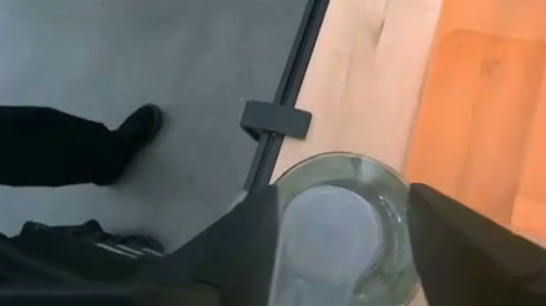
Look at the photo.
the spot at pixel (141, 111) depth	1.36 m
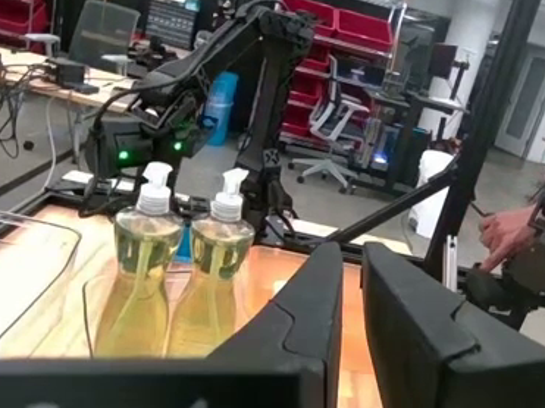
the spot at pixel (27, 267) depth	0.69 m
